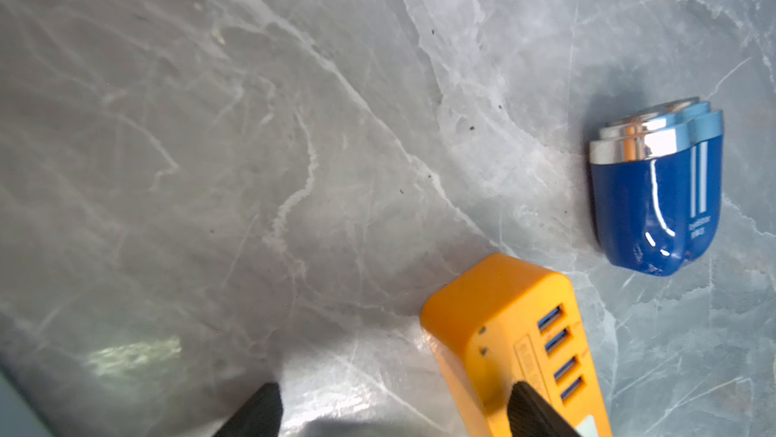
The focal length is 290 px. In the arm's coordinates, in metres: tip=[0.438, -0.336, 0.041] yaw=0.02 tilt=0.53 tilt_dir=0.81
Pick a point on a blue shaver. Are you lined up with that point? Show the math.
Blue shaver: pixel (655, 167)
Spot straight below the gripper: (377, 365)
Gap right in the picture ≈ 0.106 m
Gap up in the picture ≈ 0.073 m
Picture right, in the arm's axes = (cos(yaw), sin(yaw)) = (cos(0.02), sin(0.02)) = (1.000, 0.020)
Picture up, in the arm's axes = (-sin(yaw), cos(yaw)) = (-0.020, 1.000)
Move = gap right · picture right + gap up · picture up = 0.106 · (1.000, 0.020) + 0.073 · (-0.020, 1.000) = (0.105, 0.075) m
Goal = tip + move = (0.438, -0.336) + (0.105, 0.075) = (0.543, -0.261) m
Length of the move = √(0.105² + 0.075²) = 0.129 m
Lined up (within 0.02 m)? 0.129 ≥ 0.02, so no
